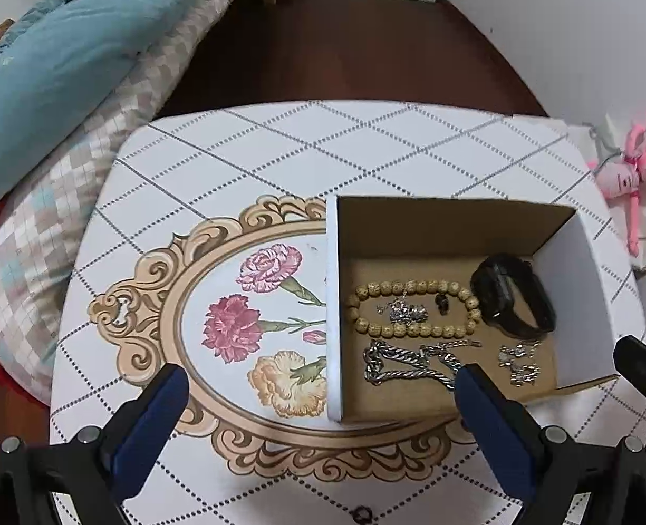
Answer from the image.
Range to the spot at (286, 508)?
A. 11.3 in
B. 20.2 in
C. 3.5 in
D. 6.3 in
D. 6.3 in
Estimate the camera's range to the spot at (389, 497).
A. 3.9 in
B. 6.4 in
B. 6.4 in
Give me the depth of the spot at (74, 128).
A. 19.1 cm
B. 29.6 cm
B. 29.6 cm
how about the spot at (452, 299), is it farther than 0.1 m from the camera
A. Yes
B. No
A. Yes
